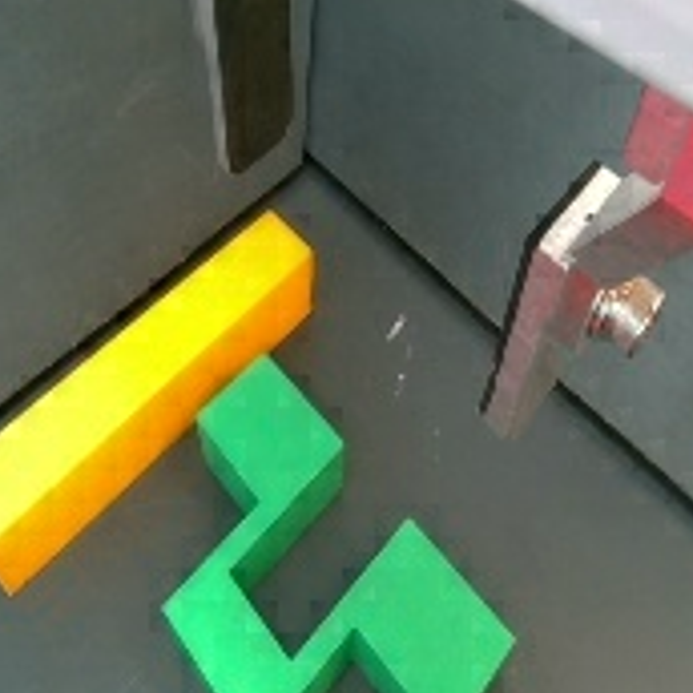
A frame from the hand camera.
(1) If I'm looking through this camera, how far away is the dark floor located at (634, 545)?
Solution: 12.5 inches
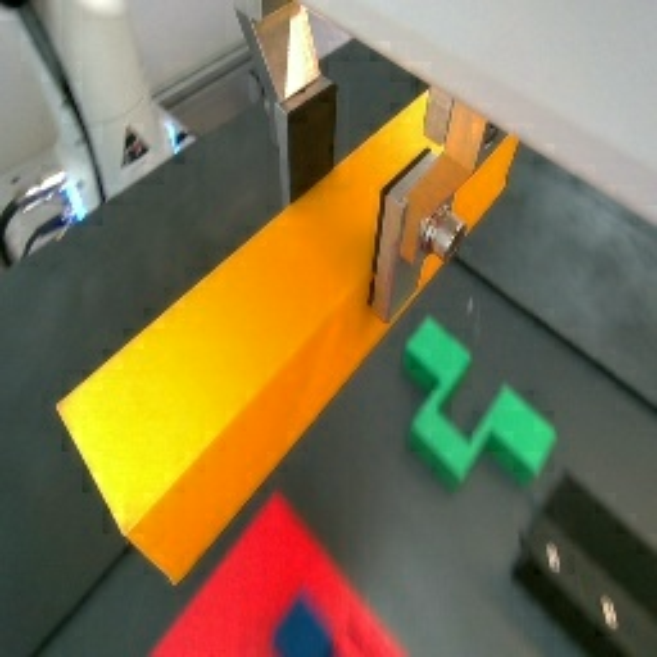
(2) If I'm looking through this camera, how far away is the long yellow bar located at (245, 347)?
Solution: 4.9 inches
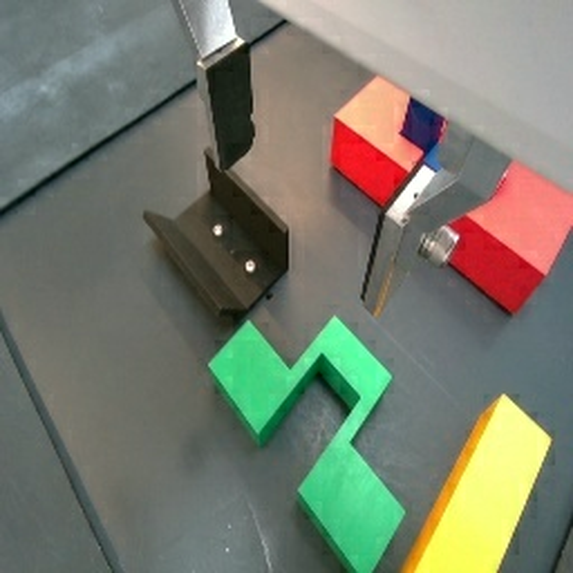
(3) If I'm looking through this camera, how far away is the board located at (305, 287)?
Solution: 13.9 inches
